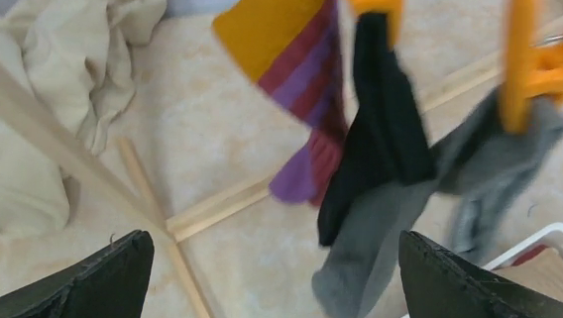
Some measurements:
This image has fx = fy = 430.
**So how far away from us is the spot at (x=315, y=79) in this picture?
(a) 33 cm (b) 21 cm**
b

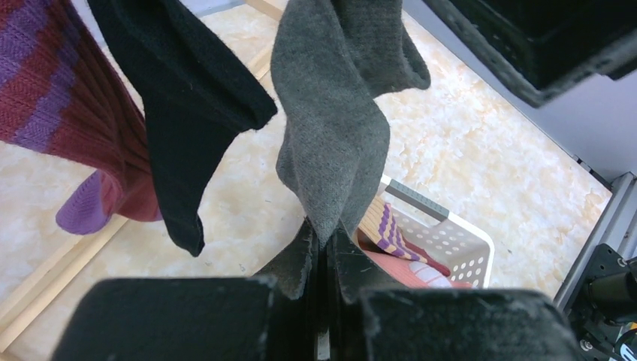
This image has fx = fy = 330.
**So how far away from us is the spot at (x=516, y=135) in this picture?
(a) 61 cm (b) 30 cm**
a

